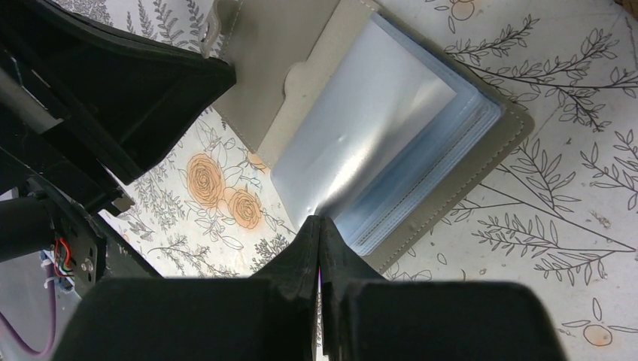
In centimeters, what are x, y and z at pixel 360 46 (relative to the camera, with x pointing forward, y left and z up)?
(13.8, -1.6, 5.9)

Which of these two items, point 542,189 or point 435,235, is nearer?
point 542,189

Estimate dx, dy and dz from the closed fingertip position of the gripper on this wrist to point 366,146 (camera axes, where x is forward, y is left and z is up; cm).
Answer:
(-1.5, -1.9, 3.4)

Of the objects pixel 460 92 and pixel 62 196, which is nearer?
pixel 460 92

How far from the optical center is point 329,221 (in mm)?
135

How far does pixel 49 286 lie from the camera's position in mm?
414

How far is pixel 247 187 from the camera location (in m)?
0.21

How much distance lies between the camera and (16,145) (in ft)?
0.36

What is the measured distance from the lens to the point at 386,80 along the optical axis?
0.13 metres

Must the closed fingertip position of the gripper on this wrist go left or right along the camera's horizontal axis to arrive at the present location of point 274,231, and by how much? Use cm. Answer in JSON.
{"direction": "left", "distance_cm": 3.0}

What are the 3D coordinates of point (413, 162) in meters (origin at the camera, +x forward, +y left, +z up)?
(0.131, -0.037, 0.009)

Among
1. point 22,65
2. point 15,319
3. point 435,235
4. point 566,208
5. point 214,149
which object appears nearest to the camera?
point 22,65

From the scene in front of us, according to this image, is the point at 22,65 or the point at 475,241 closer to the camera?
the point at 22,65

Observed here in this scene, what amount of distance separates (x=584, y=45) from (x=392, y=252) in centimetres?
11.6

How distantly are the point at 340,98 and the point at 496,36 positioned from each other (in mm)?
66

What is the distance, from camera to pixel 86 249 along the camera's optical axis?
33.0cm

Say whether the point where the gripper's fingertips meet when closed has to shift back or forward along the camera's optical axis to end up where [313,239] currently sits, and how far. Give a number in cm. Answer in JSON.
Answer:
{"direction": "back", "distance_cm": 3.8}

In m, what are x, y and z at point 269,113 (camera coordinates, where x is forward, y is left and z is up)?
(0.189, 0.030, 0.041)

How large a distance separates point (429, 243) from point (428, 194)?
0.03 meters

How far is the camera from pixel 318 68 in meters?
0.17

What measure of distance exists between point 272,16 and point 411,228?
13.3cm

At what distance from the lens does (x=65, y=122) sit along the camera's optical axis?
0.12 meters

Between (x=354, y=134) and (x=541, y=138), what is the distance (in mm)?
73

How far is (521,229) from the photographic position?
0.14m

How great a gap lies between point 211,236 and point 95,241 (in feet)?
0.54

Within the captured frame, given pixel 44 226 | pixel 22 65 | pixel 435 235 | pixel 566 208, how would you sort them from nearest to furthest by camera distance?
pixel 22 65, pixel 566 208, pixel 435 235, pixel 44 226

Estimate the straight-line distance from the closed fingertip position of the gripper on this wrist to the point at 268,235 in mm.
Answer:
72
